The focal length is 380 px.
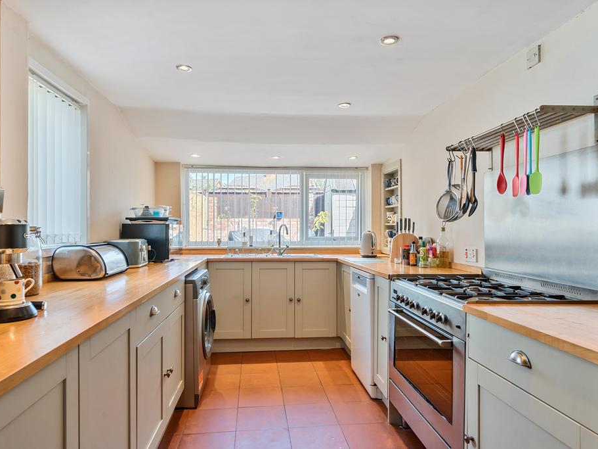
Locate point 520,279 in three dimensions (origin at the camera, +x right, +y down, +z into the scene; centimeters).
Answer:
(121, 30, 207)

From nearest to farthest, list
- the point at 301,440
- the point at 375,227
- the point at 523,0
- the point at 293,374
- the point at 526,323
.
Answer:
the point at 526,323
the point at 523,0
the point at 301,440
the point at 293,374
the point at 375,227

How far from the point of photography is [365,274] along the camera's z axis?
2.73 meters

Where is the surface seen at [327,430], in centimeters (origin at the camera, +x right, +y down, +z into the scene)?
(17, 121, 223)

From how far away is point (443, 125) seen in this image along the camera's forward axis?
2.95 metres

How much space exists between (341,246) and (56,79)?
10.8ft

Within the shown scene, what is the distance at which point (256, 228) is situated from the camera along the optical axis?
457cm

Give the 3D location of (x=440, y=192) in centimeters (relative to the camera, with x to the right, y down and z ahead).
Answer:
(110, -25, 297)

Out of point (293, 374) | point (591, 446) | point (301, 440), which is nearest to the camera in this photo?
point (591, 446)

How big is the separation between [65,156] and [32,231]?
91cm

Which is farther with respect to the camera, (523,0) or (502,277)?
(502,277)

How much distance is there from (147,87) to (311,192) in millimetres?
2424

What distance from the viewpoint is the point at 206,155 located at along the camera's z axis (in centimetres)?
409

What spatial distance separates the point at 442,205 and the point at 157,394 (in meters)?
2.17

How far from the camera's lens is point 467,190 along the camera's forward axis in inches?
95.8

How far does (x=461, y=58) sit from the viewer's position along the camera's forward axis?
220 centimetres

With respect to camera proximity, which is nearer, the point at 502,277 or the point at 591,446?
the point at 591,446

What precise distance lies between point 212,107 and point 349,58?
1295mm

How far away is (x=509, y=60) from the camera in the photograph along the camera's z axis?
218 centimetres

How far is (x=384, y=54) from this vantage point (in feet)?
7.06

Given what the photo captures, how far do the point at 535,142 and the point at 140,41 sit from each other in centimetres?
205

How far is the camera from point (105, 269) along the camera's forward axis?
212cm

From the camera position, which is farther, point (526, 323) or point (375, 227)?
point (375, 227)
